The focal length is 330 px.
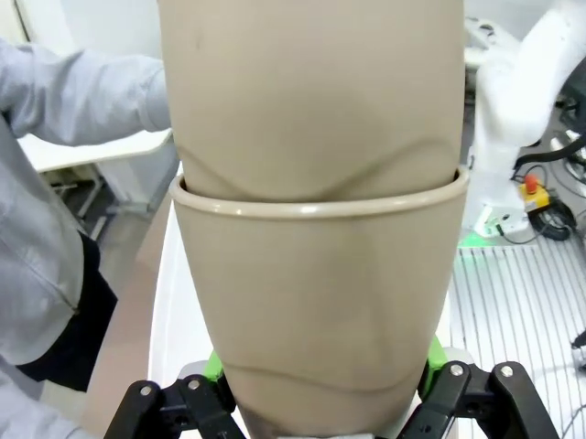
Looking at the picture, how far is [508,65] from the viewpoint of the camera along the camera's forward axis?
0.47 metres

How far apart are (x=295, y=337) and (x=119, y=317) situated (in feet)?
2.00

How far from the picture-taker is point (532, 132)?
0.46 m

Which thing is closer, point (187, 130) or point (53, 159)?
point (187, 130)

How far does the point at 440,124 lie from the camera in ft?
0.20

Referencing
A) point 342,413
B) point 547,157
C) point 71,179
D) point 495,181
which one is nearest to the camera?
point 342,413

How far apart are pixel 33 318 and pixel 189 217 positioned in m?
0.64

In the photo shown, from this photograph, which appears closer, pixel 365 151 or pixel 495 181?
pixel 365 151

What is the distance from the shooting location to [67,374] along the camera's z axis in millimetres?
573

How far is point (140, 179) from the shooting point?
2.02m

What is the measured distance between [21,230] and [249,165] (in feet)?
1.89

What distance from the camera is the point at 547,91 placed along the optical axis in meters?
0.42

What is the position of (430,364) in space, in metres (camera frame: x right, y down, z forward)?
(0.047, 0.047, 0.100)

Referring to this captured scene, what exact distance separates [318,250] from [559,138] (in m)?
1.21

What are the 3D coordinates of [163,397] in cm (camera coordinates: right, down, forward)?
(-4.1, 5.4, 9.0)

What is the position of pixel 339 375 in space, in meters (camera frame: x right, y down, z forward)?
(0.012, 0.038, 0.079)

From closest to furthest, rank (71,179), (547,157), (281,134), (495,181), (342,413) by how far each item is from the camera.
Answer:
(281,134) < (342,413) < (547,157) < (495,181) < (71,179)

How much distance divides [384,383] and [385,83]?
76mm

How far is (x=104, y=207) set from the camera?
88.65 inches

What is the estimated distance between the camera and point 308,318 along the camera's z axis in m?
0.07

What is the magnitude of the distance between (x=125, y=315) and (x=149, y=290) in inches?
2.76

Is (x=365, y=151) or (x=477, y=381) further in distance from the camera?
(x=477, y=381)

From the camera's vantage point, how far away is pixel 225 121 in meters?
0.06
